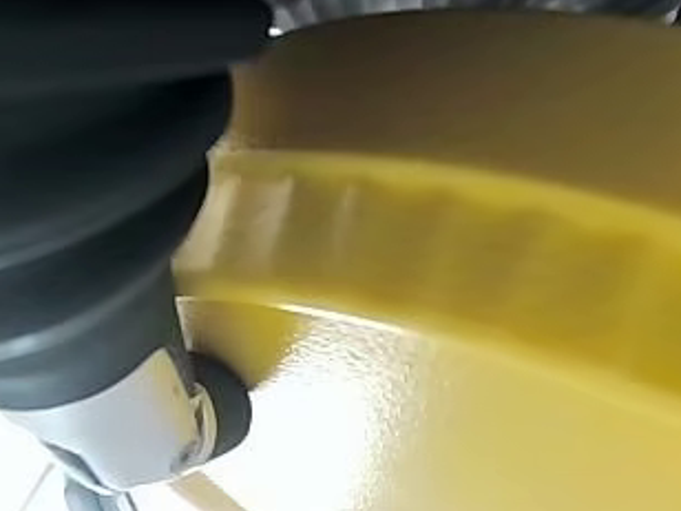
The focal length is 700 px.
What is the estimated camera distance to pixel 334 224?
0.258ft

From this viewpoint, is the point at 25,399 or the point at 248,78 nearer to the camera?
the point at 25,399

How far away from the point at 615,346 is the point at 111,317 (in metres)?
0.047

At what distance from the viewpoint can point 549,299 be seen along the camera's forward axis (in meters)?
0.065

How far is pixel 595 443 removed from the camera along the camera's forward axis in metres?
0.089

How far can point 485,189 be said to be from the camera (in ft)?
0.230

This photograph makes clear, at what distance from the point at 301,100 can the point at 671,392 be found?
2.12 inches

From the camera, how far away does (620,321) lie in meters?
0.063

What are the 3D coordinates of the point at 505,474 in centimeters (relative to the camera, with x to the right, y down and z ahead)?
(2.7, 3.6, 11.0)

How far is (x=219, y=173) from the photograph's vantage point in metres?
0.089

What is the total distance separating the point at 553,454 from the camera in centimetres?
9.7

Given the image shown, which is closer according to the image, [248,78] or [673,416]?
[673,416]

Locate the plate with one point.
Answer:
(640, 478)

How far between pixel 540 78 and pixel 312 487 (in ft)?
0.369

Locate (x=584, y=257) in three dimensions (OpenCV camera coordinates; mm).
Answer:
(23, 0, 65)

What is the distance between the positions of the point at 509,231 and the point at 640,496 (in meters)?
0.052

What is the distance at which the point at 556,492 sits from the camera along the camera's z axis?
0.105 meters

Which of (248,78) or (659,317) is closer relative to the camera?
(659,317)
